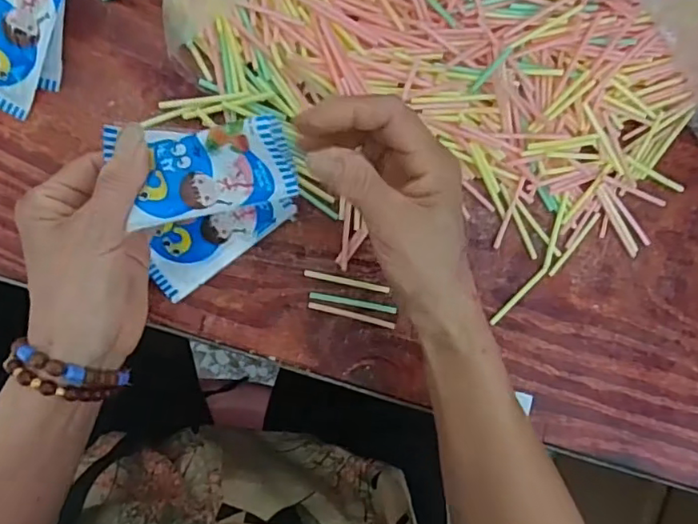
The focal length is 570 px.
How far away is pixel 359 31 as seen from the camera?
41.2 cm

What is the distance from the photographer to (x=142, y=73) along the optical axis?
0.400m

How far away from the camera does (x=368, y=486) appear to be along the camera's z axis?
1.496 ft

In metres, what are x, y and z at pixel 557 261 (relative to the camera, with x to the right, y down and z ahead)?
(0.158, 0.000, 0.434)

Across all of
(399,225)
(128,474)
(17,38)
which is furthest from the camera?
(128,474)

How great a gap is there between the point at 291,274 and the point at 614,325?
0.826 ft

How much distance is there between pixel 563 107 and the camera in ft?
1.412

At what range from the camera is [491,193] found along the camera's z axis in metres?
0.426

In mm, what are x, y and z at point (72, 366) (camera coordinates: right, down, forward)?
(-139, 53, 286)

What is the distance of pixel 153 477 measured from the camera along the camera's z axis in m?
0.409

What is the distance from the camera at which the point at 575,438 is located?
42.8cm

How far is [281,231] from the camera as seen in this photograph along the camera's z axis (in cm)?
40.4

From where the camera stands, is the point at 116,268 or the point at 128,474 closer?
the point at 116,268

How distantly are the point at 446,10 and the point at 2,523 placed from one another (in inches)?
16.14

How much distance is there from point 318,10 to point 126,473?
35.3 centimetres

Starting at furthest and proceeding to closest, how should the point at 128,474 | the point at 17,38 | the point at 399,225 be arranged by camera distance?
1. the point at 128,474
2. the point at 17,38
3. the point at 399,225

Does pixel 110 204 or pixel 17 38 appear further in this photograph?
pixel 17 38

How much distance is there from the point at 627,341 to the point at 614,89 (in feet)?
0.631

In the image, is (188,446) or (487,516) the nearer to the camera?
(487,516)

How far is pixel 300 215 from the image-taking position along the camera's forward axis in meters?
0.406

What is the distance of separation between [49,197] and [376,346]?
225mm

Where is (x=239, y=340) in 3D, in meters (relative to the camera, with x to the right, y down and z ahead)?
(-0.076, 0.055, 0.394)

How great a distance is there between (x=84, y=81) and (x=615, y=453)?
1.533 ft
